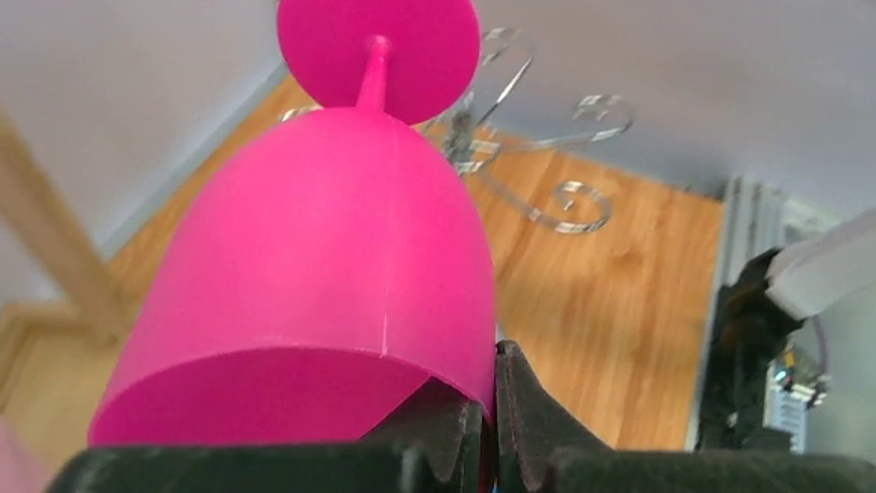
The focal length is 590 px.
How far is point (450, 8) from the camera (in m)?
0.21
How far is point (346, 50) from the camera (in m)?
0.22
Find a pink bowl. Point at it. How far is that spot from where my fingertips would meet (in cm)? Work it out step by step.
Where the fingertips would meet: pixel (488, 347), depth ≈ 14.9 cm
Pink bowl: pixel (325, 282), depth ≈ 9.8 cm
Forward = object depth - fingertip depth = 9.8 - 14.9 = -5.1 cm
Right of the fingertips ≈ -2.7 cm
Down from the fingertips ≈ -1.7 cm
Total distance = √(forward² + right² + down²) = √((-5.1)² + (-2.7)² + (-1.7)²) = 6.0 cm
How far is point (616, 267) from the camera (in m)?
0.78
